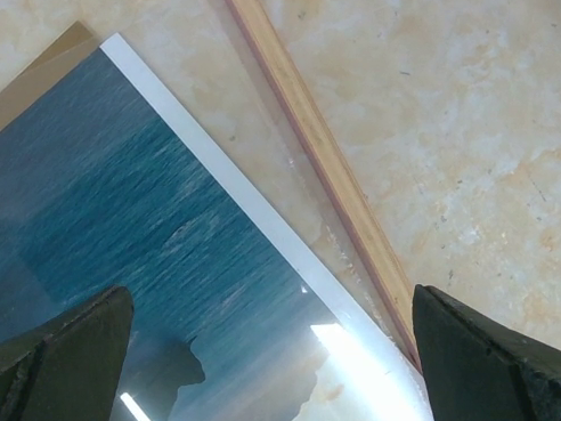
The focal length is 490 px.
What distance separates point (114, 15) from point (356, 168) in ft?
0.663

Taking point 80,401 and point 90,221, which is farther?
point 90,221

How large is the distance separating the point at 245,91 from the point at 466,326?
0.272 meters

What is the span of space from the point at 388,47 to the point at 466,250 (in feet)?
0.500

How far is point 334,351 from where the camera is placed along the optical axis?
0.329 meters

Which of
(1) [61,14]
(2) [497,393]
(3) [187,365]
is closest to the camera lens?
(2) [497,393]

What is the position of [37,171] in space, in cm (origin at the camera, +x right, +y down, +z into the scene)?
(-16.8, -2.7, 33.6)

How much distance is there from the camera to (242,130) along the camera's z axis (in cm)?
34.5

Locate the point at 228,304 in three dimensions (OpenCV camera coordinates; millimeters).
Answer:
(-35, 63, 331)

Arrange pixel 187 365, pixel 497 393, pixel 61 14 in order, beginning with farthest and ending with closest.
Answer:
1. pixel 61 14
2. pixel 187 365
3. pixel 497 393

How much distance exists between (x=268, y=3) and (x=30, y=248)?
23.7 centimetres

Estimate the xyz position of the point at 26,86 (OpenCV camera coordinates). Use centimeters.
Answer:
(-17.8, -8.7, 34.2)

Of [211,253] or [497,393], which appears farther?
[211,253]

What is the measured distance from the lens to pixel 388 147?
34.7cm

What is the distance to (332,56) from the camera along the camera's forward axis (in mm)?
351

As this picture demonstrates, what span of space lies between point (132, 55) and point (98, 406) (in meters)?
0.283

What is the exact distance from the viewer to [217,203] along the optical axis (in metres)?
0.336

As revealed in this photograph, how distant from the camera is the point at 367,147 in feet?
1.136

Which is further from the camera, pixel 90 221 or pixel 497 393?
pixel 90 221

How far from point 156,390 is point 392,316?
167 mm

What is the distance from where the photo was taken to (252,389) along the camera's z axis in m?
0.326

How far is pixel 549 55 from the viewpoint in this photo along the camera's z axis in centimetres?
35.5

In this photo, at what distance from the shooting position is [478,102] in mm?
351
